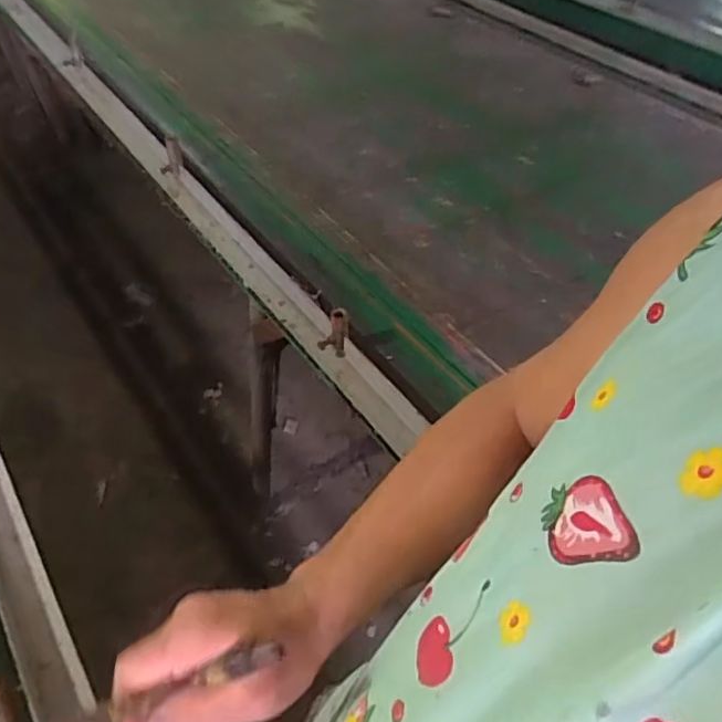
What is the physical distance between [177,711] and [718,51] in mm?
2417

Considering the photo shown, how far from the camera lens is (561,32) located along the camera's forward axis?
6.020 ft

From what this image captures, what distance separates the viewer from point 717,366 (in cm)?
24.5

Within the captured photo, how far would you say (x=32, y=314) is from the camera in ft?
5.90

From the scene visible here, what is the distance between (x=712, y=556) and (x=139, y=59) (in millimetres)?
1474

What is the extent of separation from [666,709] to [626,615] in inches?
1.17

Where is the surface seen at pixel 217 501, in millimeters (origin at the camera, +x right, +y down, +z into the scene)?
(-399, 387, 1720)

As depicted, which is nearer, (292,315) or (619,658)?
(619,658)

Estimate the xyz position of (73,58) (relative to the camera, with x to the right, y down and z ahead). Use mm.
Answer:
(-616, -649, 1280)

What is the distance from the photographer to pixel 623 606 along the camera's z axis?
0.24m

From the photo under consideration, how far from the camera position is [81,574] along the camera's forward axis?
59.26 inches

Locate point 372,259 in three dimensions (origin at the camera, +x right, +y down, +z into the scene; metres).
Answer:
(0.016, -0.154, 0.934)

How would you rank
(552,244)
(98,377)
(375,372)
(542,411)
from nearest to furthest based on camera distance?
1. (542,411)
2. (375,372)
3. (552,244)
4. (98,377)

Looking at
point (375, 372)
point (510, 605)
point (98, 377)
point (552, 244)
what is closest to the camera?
point (510, 605)

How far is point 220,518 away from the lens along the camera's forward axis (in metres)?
1.68

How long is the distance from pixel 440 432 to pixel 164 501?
139.5 cm

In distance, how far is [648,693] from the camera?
0.22m

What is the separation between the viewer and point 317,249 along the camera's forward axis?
0.93m

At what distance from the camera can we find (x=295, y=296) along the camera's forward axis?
2.801ft

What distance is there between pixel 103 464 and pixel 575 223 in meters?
1.36

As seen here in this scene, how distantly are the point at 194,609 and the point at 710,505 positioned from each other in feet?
1.00

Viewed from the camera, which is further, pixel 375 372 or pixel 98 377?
pixel 98 377

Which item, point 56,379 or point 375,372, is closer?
point 375,372
